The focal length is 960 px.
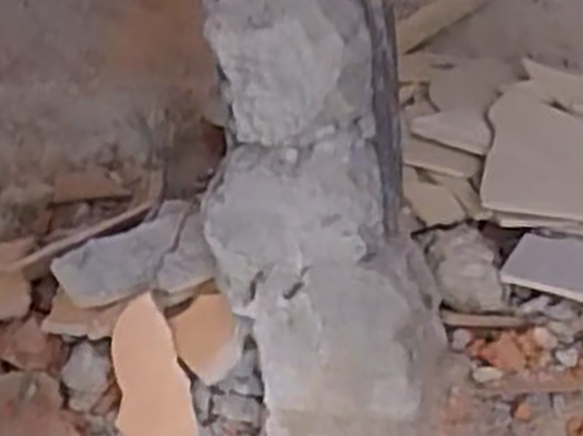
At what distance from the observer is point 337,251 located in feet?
2.46

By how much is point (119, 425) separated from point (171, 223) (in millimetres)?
211

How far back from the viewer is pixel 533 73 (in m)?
1.24

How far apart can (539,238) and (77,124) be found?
31.00 inches

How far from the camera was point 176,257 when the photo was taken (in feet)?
3.19

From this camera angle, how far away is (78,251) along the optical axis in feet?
3.32

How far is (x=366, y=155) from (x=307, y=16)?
0.434 ft

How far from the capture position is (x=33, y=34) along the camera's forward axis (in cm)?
172.3

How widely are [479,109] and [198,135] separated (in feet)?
1.50

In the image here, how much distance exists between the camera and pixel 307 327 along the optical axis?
0.81m

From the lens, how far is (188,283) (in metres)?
0.95

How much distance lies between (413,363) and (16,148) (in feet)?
2.91

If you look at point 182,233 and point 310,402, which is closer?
point 310,402

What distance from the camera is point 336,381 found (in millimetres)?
838

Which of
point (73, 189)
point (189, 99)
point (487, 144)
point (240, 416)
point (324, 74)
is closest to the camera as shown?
point (324, 74)

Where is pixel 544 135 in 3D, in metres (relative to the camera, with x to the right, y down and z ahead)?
(0.293, -0.095, 1.111)

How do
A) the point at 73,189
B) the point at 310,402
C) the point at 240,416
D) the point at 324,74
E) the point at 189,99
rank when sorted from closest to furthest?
the point at 324,74, the point at 310,402, the point at 240,416, the point at 73,189, the point at 189,99

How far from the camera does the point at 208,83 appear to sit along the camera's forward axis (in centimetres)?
150.4

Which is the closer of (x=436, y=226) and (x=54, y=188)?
(x=436, y=226)

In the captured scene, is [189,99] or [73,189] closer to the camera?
[73,189]

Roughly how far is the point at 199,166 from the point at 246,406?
0.50 m

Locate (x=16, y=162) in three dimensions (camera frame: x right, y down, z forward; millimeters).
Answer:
(-417, -85, 1456)

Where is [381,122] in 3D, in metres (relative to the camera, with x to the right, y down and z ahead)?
(0.068, -0.072, 0.724)
